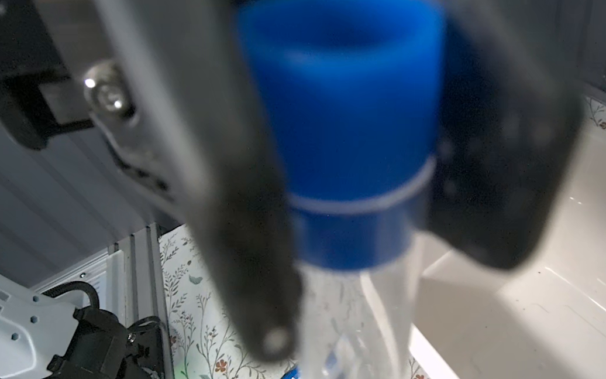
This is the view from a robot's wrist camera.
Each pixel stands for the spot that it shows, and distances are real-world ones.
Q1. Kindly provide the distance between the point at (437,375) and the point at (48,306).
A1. roughly 358 millimeters

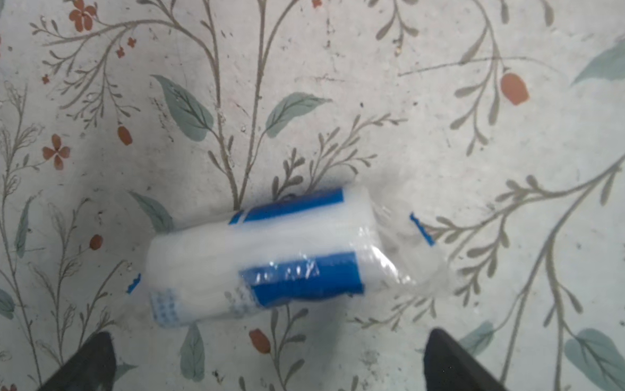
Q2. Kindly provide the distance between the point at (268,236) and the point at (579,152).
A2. roughly 107 millimeters

